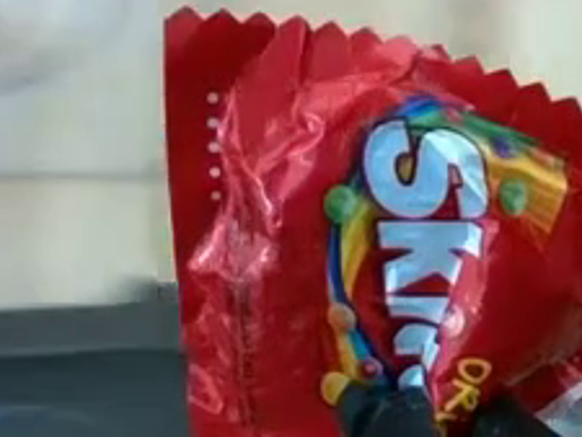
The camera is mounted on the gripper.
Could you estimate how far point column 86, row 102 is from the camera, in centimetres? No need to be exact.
Estimated at 34 cm.
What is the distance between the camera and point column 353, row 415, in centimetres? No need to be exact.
11 cm or so.
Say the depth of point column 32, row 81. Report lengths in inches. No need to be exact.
Looks like 14 in.
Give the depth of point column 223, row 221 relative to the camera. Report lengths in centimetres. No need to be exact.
I'd say 12 cm.
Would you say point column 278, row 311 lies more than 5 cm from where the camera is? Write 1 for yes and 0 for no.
1
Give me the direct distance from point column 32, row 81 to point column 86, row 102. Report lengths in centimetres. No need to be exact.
My estimate is 3 cm.
